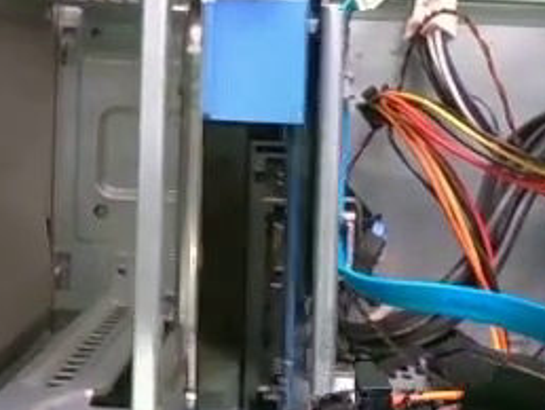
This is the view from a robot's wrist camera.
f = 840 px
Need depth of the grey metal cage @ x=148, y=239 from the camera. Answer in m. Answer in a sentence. The camera is 0.187 m from the grey metal cage @ x=148, y=239.
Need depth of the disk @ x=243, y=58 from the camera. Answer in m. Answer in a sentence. The camera is 0.178 m from the disk @ x=243, y=58.
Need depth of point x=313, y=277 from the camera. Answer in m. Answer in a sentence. The camera is 0.194 m from point x=313, y=277.
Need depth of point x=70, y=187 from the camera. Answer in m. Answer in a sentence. The camera is 0.342 m from point x=70, y=187.
